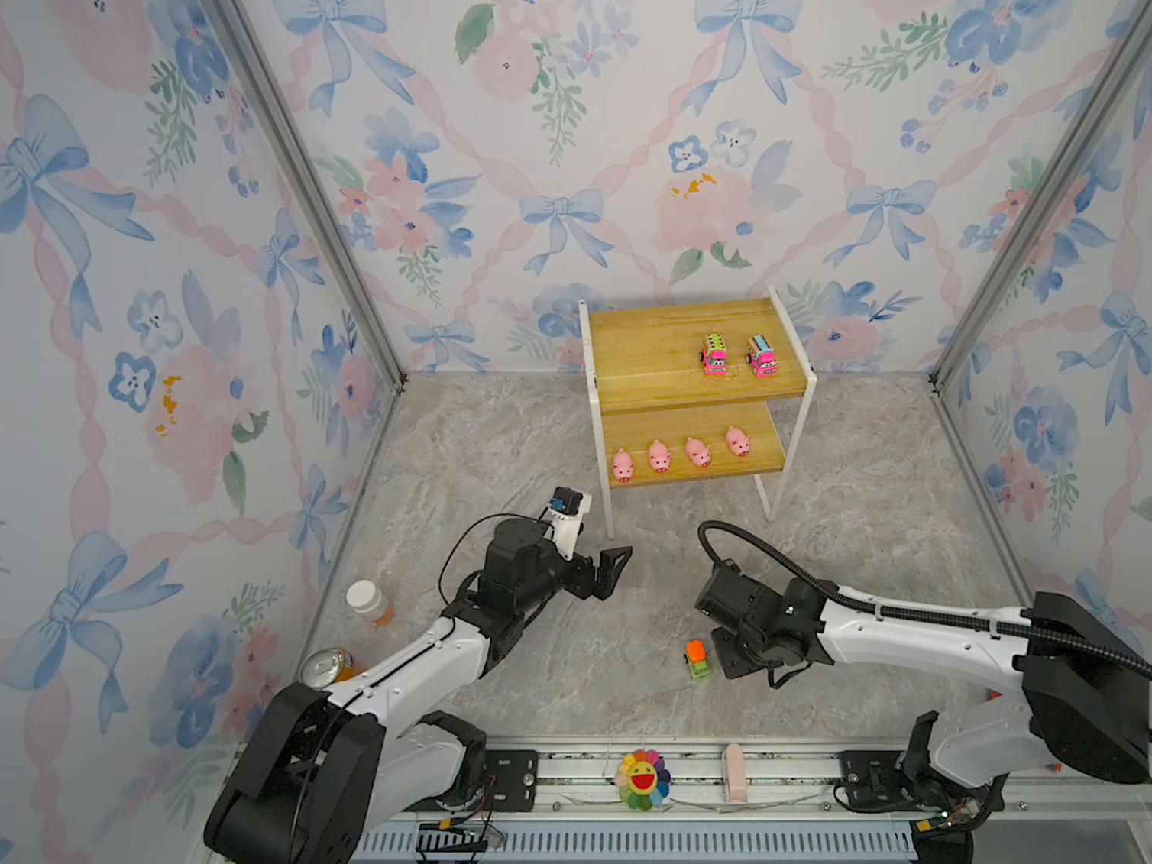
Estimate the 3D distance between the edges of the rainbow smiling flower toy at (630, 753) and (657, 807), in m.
0.07
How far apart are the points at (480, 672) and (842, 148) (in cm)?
90.4
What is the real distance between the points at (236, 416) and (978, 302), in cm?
125.1
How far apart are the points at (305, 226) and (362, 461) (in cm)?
44.9
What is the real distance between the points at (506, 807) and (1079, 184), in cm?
122.5
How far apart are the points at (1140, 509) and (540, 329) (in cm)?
101.5
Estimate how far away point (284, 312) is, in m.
0.89
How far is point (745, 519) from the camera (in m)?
1.01
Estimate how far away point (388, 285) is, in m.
1.08
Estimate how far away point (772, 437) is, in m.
0.92
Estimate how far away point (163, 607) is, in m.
0.64
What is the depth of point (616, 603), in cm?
91.4
